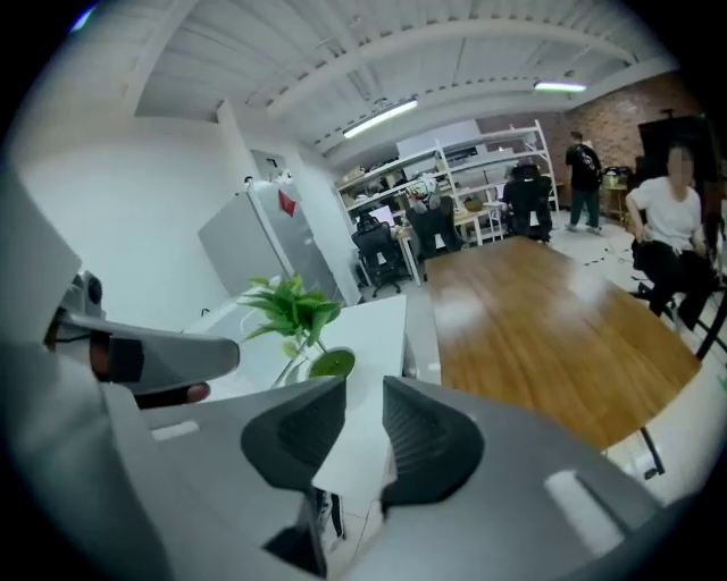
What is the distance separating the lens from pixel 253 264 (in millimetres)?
850

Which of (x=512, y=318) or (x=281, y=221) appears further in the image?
(x=281, y=221)

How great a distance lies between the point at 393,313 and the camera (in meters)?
0.559

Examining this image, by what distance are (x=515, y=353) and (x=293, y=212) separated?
4.127 ft

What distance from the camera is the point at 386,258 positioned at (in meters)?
2.523

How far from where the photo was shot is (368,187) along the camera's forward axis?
3236mm

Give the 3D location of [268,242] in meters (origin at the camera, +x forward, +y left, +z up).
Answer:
(0.796, 0.492, 0.244)

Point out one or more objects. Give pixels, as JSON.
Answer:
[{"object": "seated person", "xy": [669, 238]}]

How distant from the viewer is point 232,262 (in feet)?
2.787

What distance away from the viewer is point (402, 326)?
488 mm

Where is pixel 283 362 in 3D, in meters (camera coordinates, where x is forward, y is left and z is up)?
(0.479, 0.252, -0.226)

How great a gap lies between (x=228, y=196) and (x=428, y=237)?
1.919m

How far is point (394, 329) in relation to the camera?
19.18 inches

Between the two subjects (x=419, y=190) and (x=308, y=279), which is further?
(x=419, y=190)

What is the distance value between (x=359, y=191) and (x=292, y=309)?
3.672 meters

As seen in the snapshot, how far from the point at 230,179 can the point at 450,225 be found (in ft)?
6.862

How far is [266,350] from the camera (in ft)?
1.436

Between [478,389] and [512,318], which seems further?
[512,318]
